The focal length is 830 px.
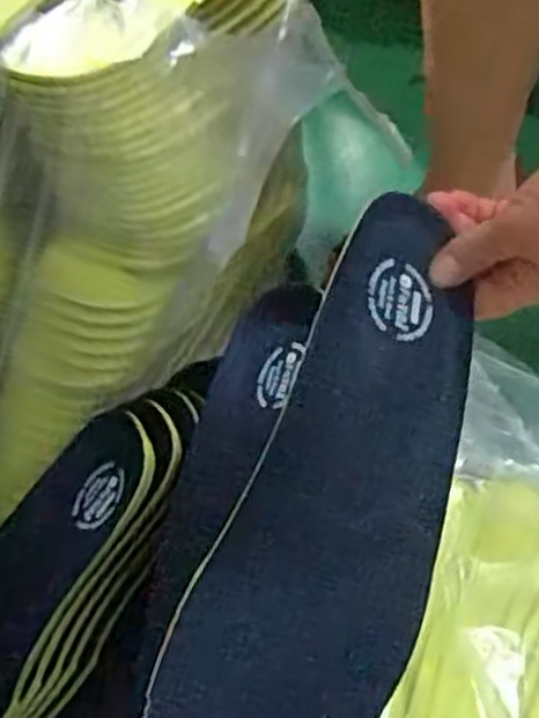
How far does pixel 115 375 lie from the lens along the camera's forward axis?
1.648 ft

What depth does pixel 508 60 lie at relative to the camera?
0.559m

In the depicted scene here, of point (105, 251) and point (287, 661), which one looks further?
point (105, 251)

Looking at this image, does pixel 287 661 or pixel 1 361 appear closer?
pixel 287 661

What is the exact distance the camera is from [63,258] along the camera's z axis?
469 millimetres

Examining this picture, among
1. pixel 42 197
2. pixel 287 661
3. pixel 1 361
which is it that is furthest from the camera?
pixel 1 361

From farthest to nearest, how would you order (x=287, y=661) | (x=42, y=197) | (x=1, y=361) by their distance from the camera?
(x=1, y=361) > (x=42, y=197) > (x=287, y=661)

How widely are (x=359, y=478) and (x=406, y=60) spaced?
0.631 metres

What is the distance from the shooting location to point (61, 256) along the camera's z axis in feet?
1.536

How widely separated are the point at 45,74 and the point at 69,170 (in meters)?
0.045

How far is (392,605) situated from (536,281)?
0.163 metres

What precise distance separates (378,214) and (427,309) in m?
0.048

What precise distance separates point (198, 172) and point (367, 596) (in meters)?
0.262

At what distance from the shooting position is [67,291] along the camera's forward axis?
0.476m

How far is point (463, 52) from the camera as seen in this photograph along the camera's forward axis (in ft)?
1.810

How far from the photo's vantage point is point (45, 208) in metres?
0.456

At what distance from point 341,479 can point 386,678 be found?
8.9 centimetres

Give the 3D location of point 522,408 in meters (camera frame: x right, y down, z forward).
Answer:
(0.179, 0.036, 0.564)

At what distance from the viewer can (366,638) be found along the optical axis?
34.2 centimetres

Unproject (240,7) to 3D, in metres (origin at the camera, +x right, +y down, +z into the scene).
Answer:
(-0.014, -0.210, 0.532)

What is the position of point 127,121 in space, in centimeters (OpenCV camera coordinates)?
(-7.0, -11.9, 45.3)

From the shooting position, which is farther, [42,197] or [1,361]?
[1,361]

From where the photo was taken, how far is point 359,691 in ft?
1.096
